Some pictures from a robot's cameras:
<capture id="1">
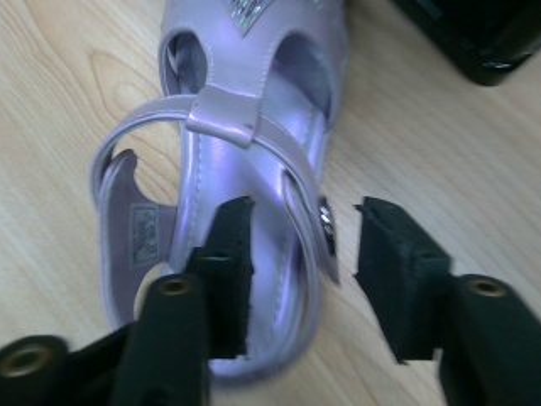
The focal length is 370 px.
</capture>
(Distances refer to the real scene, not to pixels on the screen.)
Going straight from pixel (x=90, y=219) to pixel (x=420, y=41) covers 16 centimeters.
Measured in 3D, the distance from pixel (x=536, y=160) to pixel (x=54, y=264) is 20 centimeters.
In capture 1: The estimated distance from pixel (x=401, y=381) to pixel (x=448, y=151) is 9 centimeters.
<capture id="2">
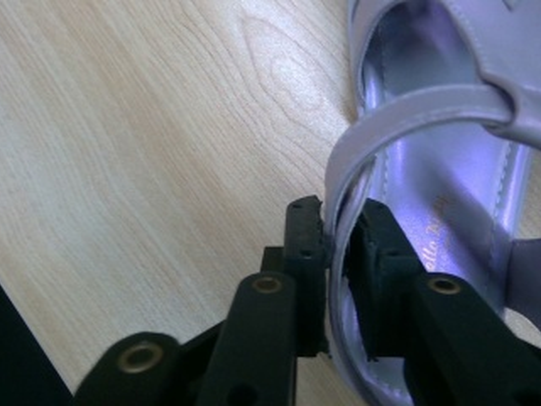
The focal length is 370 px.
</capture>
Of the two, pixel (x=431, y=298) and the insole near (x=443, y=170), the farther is the insole near (x=443, y=170).
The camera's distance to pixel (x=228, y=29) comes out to 14 centimeters.
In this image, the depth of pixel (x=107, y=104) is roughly 14 centimeters.
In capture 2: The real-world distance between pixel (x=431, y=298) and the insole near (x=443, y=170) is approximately 6 centimeters.
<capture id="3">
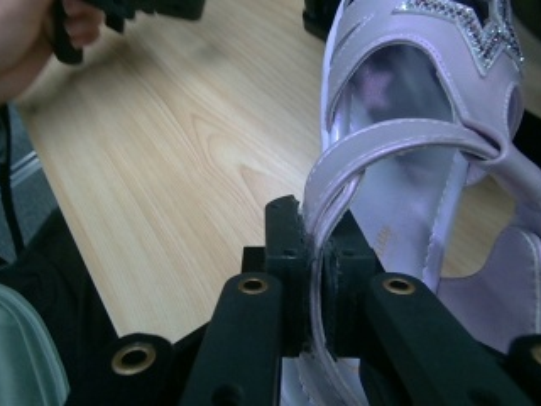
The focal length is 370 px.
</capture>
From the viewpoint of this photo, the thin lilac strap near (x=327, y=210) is 9 centimeters away.
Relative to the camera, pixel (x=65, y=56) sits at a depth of 32 centimeters.
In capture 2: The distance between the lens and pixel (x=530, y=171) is 11 centimeters.
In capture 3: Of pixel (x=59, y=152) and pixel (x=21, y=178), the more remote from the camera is pixel (x=21, y=178).
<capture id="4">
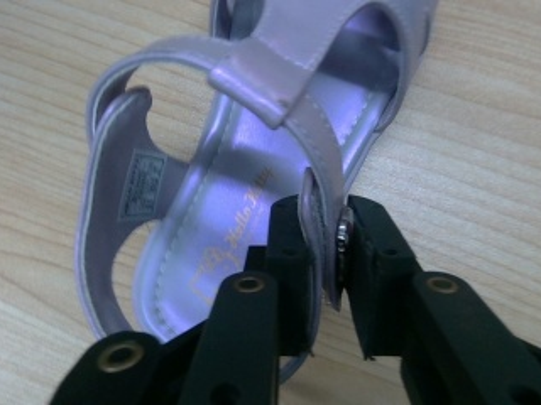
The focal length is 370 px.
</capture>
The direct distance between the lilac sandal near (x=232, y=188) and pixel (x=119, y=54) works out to 7 centimeters.
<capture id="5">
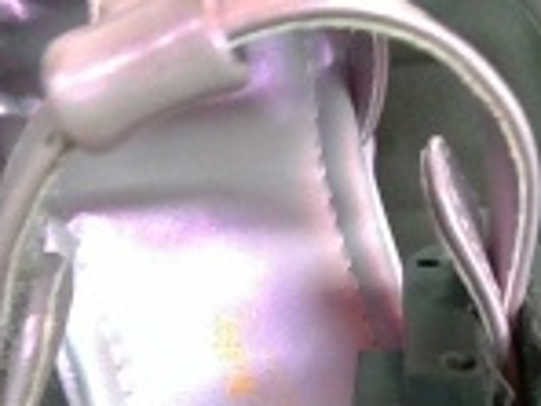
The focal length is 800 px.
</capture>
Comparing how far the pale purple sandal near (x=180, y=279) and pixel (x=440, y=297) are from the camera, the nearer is pixel (x=440, y=297).
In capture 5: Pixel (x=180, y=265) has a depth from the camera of 14 centimeters.
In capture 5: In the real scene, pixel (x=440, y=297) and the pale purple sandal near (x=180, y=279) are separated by 5 centimeters, point to point.
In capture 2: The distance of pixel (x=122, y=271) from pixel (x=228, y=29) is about 10 centimeters.
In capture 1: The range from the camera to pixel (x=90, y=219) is 15 centimeters.
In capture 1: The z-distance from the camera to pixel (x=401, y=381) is 14 centimeters.
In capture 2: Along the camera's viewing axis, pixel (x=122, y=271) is 14 centimeters out.
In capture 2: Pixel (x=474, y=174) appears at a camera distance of 11 centimeters.
